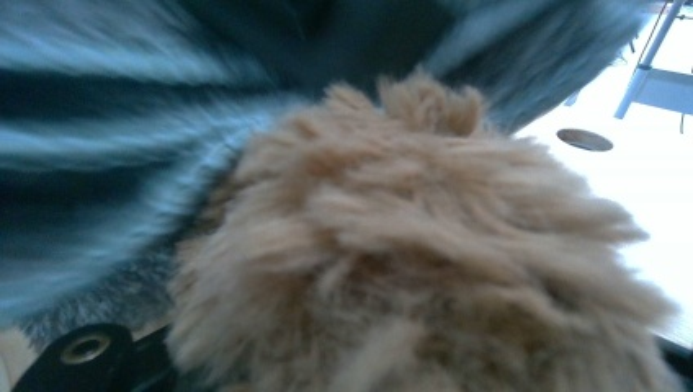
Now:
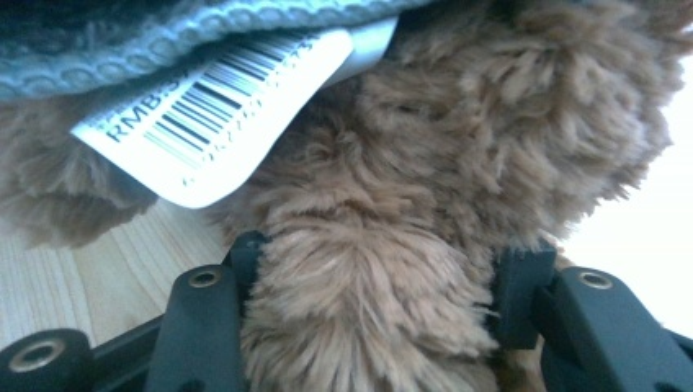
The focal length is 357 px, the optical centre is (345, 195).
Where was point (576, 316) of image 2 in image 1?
on the gripper
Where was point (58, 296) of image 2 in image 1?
out of view
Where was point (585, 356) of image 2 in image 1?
on the gripper
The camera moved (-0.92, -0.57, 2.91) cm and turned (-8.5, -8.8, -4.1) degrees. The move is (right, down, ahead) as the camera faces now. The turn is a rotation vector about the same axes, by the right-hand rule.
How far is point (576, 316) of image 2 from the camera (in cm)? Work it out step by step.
In image 1: it moves with the camera, so can't triangulate
Depth by eye ~ 6.0 cm
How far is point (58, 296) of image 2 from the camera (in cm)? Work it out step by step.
In image 1: out of view, so can't triangulate
Depth by eye ~ 14.7 cm
